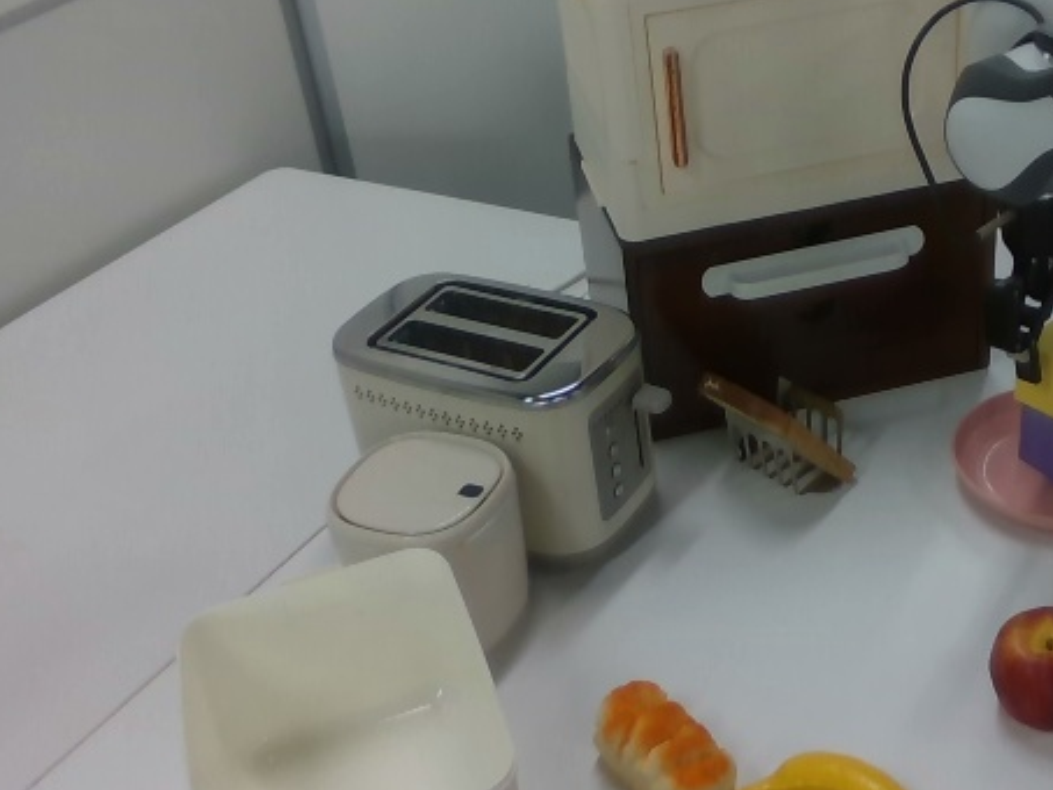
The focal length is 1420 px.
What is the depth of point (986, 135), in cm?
93.3
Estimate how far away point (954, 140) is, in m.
0.96
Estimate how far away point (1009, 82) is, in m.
0.91
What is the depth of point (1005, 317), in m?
1.12
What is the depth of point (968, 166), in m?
0.96
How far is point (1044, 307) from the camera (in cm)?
113.5
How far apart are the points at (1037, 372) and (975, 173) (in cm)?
26.3
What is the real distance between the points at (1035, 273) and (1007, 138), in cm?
22.8
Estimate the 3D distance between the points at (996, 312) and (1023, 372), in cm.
6.7
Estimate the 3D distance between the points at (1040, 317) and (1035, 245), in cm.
6.3
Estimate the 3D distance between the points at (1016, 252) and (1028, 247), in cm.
1.3
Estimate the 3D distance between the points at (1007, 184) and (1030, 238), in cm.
17.0
